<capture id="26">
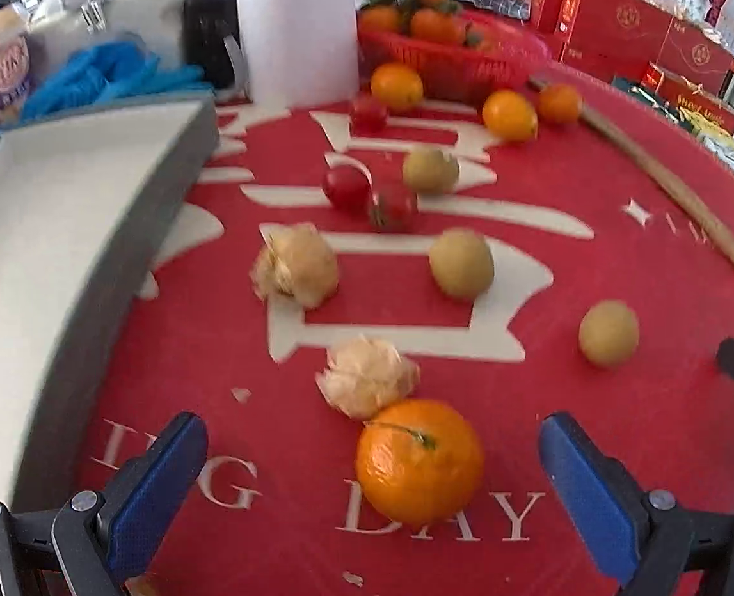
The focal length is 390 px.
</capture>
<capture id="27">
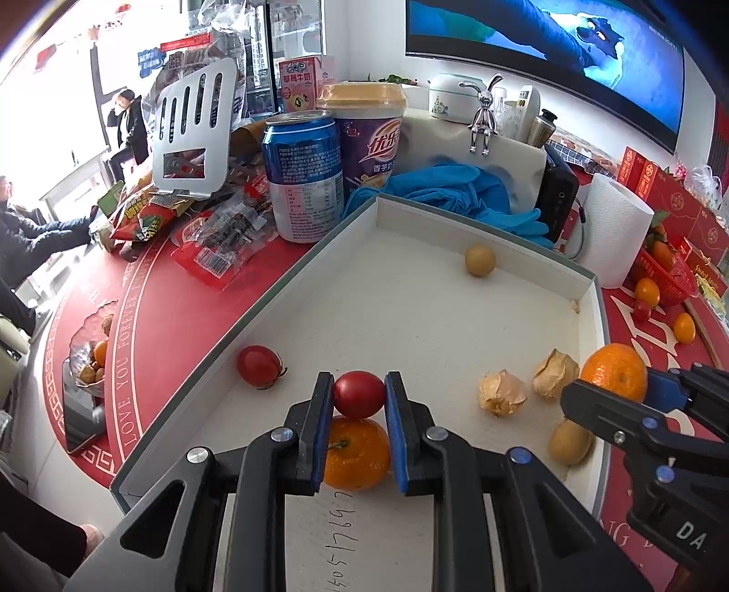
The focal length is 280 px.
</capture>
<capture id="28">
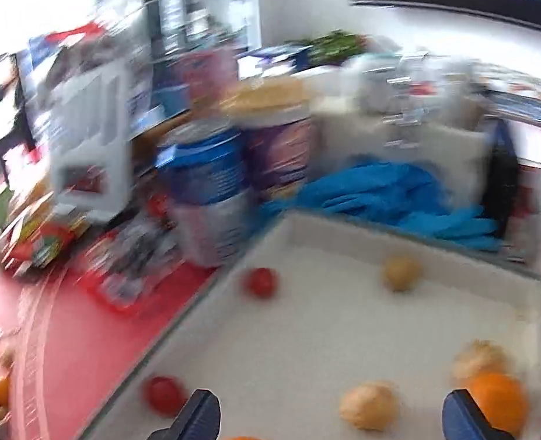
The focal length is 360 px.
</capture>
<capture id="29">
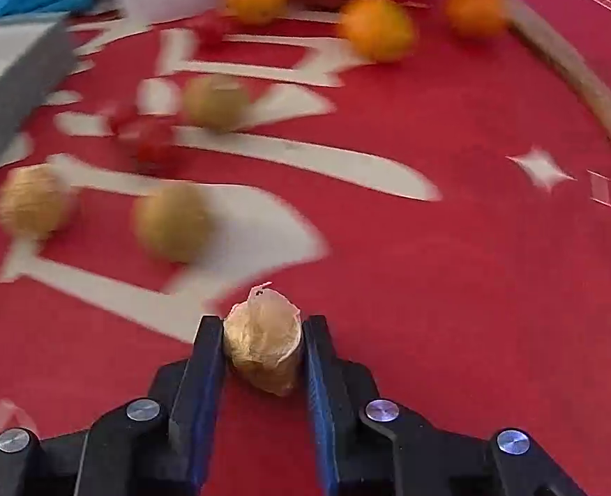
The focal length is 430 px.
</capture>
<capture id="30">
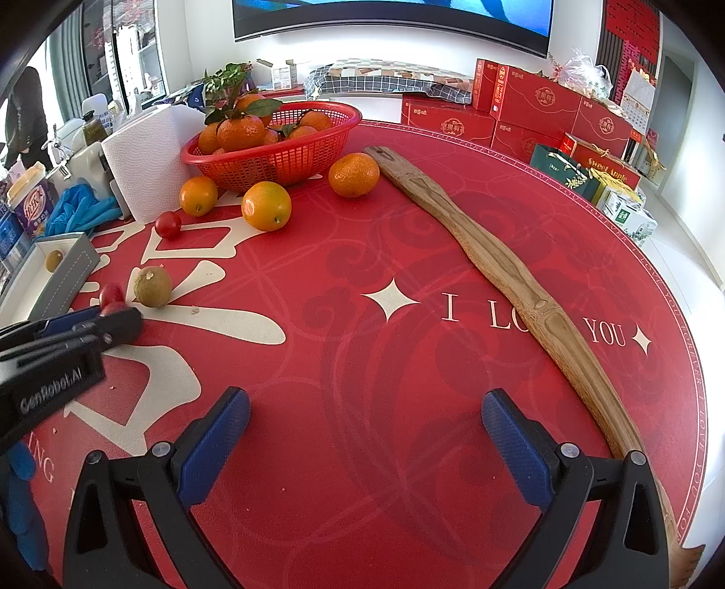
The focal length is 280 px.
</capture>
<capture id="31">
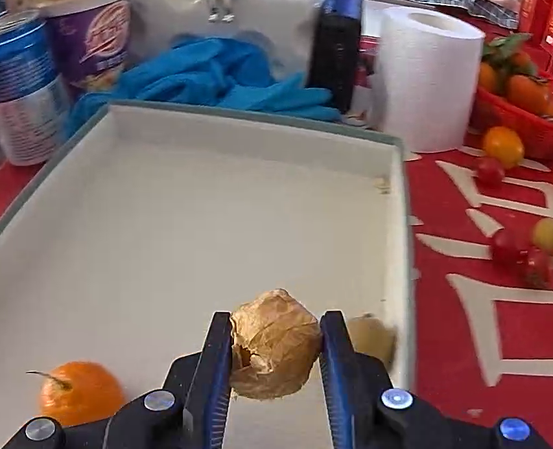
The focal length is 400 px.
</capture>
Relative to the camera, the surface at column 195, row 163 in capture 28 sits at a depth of 252 millimetres.
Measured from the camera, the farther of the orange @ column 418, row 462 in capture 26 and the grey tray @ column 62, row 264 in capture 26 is the grey tray.
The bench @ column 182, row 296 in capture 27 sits 206 millimetres from the camera.
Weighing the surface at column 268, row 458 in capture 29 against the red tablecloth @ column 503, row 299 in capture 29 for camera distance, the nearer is the surface at column 268, row 458 in capture 29.
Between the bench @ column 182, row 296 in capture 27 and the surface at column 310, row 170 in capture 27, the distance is 149 millimetres.
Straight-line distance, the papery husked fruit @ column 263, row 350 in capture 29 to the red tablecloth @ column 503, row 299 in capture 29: 86 millimetres.
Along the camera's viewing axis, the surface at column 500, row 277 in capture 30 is 146 millimetres out.
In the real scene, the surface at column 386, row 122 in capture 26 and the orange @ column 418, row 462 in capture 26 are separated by 216 millimetres, point to point.
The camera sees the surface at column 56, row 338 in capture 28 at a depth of 256 millimetres.
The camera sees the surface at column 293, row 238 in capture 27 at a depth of 233 millimetres.
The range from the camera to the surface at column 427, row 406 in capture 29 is 120 millimetres.
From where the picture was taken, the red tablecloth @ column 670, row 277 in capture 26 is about 175 millimetres away.
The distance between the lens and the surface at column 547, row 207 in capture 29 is 157 millimetres.
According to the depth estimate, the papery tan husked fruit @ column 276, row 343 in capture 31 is 100 millimetres from the camera.
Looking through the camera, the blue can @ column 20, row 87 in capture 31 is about 220 millimetres away.
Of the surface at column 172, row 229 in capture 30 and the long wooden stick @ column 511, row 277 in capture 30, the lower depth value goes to the long wooden stick @ column 511, row 277 in capture 30.
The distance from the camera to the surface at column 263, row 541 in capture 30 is 72 millimetres.
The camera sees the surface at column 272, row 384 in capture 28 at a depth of 192 millimetres.
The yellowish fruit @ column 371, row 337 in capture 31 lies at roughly 154 millimetres from the camera.
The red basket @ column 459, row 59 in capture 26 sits 220 millimetres from the camera.
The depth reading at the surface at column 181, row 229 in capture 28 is 285 millimetres.
